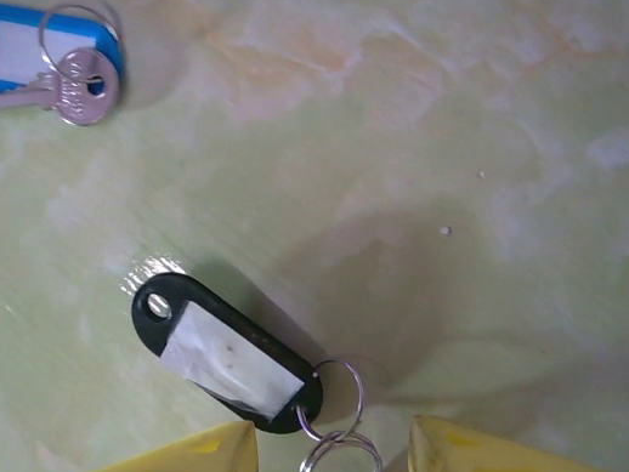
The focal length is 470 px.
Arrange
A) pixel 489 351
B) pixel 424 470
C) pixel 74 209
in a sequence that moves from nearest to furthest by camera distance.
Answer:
pixel 424 470 → pixel 489 351 → pixel 74 209

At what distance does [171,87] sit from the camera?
4.53 inches

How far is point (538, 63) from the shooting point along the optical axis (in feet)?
0.323

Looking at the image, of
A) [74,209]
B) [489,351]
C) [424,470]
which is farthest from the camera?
[74,209]

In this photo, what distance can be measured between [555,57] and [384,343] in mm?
70

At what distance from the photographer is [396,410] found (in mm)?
104

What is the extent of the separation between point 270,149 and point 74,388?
0.079 meters

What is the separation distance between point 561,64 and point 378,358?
0.073 metres

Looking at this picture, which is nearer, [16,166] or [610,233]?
[610,233]

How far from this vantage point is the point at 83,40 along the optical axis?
4.59 inches

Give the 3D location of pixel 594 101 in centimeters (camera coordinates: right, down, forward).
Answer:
(5.7, -2.8, 9.6)

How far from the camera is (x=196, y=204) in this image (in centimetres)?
11.4

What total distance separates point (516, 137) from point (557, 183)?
1.3cm

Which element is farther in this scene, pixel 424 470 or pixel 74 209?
pixel 74 209

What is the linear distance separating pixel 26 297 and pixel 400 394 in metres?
0.098

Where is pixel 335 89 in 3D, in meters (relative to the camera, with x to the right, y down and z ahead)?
(0.005, -0.033, 0.107)

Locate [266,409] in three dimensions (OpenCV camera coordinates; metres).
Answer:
(-0.011, 0.040, 0.106)

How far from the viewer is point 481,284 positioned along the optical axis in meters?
0.100

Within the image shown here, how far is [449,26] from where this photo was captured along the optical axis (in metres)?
0.102

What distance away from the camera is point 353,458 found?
0.346 ft

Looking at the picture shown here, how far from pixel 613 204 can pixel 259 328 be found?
79 mm

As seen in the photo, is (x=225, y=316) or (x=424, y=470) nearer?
(x=424, y=470)

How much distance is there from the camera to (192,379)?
10.8 centimetres
